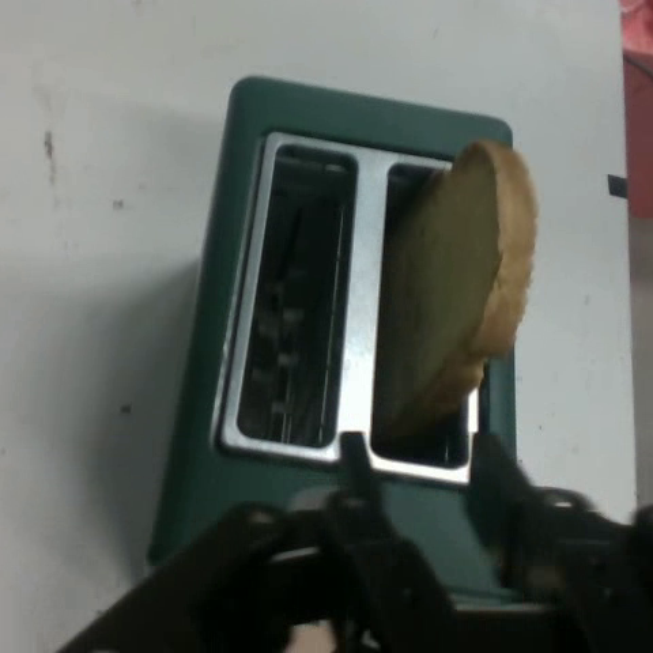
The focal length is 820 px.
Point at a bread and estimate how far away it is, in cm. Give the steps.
Location: (453, 291)
Opposite edges: (444, 418), (469, 144)
Span in pixels = √((469 - 444)² + (418 - 144)²) = 275 px
Actual span ≈ 10.4 cm
Distance from the camera = focal length · actual span / span in pixels = 820 · 10.4 / 275 = 31.0 cm
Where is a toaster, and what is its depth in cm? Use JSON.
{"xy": [195, 410], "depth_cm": 28.7}
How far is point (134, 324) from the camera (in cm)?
47.9
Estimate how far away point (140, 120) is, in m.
0.54
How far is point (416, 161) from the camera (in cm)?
34.9
